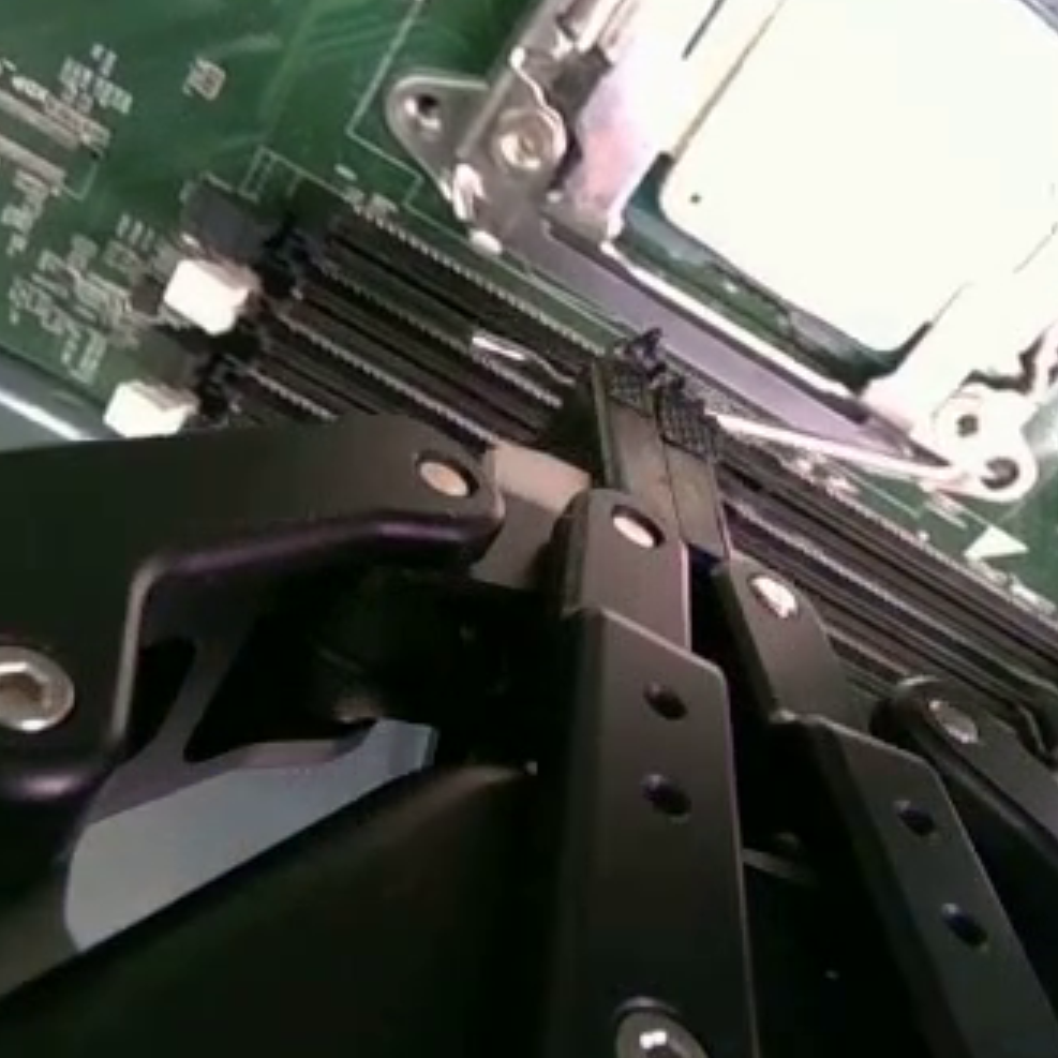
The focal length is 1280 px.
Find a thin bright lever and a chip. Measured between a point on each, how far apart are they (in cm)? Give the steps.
Thin bright lever: pixel (808, 435), depth ≈ 17.9 cm
Chip: pixel (924, 85), depth ≈ 14.6 cm
Offset across the image ≈ 3.9 cm
Depth offset = 17.9 − 14.6 = 3.3 cm
Straight-line distance = √(offset across the image² + depth offset²) = √(3.9² + 3.3²) = 5.1 cm
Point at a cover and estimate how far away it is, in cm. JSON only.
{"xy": [590, 4], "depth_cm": 14.5}
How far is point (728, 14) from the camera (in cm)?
14.4
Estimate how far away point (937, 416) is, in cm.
17.1
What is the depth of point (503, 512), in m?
0.11
